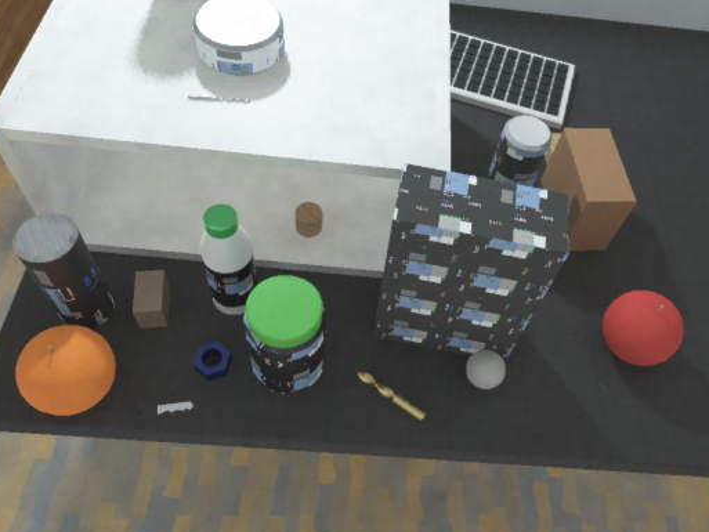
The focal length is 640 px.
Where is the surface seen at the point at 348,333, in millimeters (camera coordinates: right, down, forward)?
(-6, 72, 685)

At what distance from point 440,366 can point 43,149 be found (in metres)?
0.45

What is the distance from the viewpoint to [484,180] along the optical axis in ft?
1.76

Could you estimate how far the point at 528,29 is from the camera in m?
0.99

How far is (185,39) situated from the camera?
647mm

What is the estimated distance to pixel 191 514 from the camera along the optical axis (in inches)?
46.35

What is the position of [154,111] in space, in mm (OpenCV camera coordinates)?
(-181, -140, 591)

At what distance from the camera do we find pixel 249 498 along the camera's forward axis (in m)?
1.20

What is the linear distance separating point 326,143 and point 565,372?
34.8 centimetres

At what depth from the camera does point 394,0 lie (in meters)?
0.70

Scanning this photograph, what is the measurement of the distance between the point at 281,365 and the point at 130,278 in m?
0.23

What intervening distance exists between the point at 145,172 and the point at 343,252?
0.26 metres

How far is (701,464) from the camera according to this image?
24.59 inches

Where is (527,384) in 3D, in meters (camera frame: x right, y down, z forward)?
(0.181, 0.124, 0.662)

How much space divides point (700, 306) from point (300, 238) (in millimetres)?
469

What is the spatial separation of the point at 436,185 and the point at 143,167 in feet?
1.32

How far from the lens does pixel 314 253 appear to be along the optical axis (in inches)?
28.39

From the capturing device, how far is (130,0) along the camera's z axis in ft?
2.21
